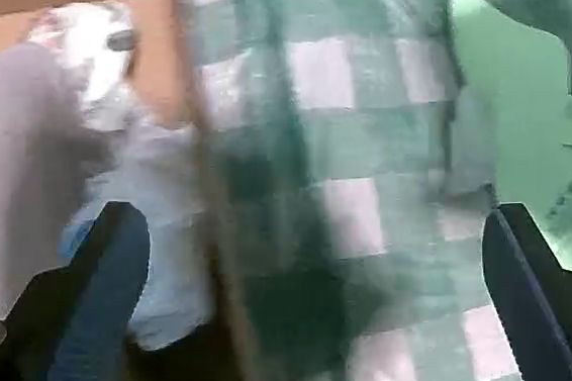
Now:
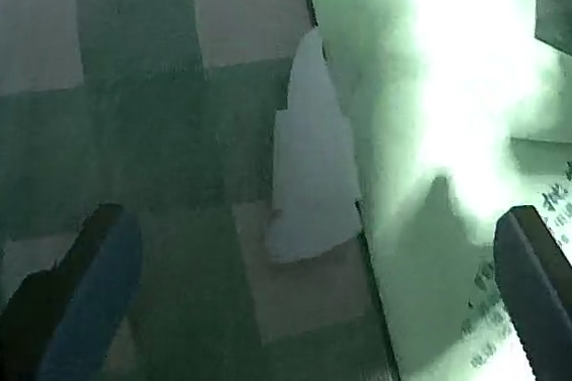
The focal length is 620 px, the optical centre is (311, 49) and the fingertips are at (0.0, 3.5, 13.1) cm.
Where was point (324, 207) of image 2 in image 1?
[476, 169]
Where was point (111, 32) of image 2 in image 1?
[366, 82]
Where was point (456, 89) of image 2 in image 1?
[532, 118]
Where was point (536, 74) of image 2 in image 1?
out of view
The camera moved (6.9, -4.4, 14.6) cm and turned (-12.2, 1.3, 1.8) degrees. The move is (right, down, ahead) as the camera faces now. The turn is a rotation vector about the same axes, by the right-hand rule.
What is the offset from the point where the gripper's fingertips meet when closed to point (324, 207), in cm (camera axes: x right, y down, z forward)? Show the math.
Same point in image 1: (476, 169)
Lens distortion: small
Corrected for the turn = (476, 169) rotated by (12.2, -1.3, -1.8) degrees = (460, 30)
Parallax in y = 30 - 207 = -177 px
Pixels from centre = 30 - 49 = -19 px
Depth = (focal length · move down - pixels from centre · move ahead) / parallax = (620 · (-4.4) - (-19) · 14.6) / (-177) = (-2728 - (-277.4)) / (-177) = -2450.6 / (-177) = 13.8 cm
Right of the camera = (x - centre x) · depth / focal length = (324 - 311) · 13.8 / 620 = 0.3 cm
Down from the camera = (y - centre y) · depth / focal length = (207 - 49) · 13.8 / 620 = 3.5 cm
From the fingertips = (right, down, depth) - fingertips = (0.3, 3.5, 13.8) - (0.0, 3.5, 13.1) = (0.3, 0.0, 0.7) cm
Between the fingers? maybe
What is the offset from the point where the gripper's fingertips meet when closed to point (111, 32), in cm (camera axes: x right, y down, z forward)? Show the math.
Same point in image 1: (366, 82)
Lens distortion: small
Corrected for the turn = (366, 82) rotated by (12.2, -1.3, -1.8) degrees = (351, -52)
Parallax in x = 351 - 111 = 240 px
Pixels from centre = 351 - 311 = 40 px
Depth = (focal length · move right - pixels from centre · move ahead) / parallax = (620 · 6.9 - 40 · 14.6) / 240 = (4278 - 584) / 240 = 3694 / 240 = 15.4 cm
Right of the camera ≈ -5.2 cm
Down from the camera ≈ -0.4 cm
From the fingertips = (right, down, depth) - fingertips = (-5.2, -0.4, 15.4) - (0.0, 3.5, 13.1) = (-5.2, -3.9, 2.3) cm
Between the fingers? no
